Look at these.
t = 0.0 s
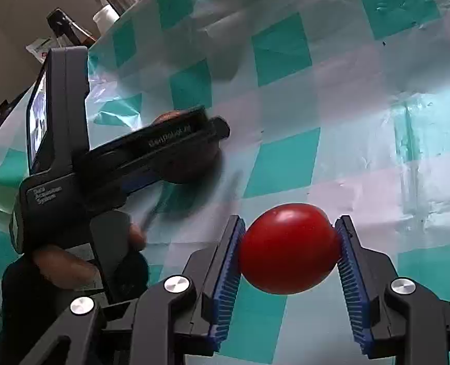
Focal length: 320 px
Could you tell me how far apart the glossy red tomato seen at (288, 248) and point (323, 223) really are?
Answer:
16 millimetres.
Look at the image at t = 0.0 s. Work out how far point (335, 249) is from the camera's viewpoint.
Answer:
103 millimetres.
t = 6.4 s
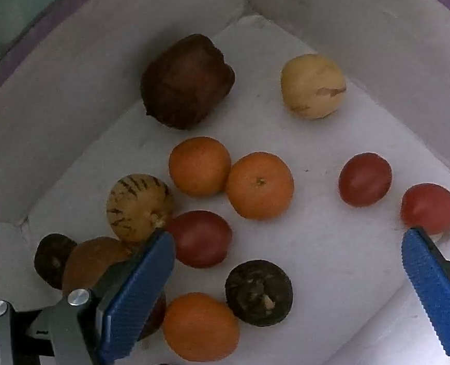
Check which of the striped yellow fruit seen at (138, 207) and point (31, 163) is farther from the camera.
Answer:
Point (31, 163).
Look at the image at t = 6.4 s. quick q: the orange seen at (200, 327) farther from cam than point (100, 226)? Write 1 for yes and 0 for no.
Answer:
0
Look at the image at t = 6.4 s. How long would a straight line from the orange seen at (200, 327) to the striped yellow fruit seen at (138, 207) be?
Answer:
74 millimetres.
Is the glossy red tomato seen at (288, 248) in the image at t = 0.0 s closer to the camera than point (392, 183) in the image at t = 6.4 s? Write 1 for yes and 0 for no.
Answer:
1
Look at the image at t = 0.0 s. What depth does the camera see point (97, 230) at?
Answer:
161 millimetres.
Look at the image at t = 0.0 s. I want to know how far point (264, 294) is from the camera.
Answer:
164 millimetres.
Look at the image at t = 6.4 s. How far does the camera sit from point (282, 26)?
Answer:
229 millimetres.
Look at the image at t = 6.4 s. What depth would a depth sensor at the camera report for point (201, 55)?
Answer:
185 millimetres.
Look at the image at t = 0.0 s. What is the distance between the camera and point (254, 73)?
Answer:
284 millimetres.
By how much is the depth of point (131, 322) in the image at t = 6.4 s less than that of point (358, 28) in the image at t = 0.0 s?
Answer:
125 millimetres.
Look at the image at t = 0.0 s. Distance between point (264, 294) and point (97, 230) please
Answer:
95 millimetres.
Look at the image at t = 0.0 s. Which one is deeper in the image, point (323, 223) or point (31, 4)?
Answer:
Point (31, 4).
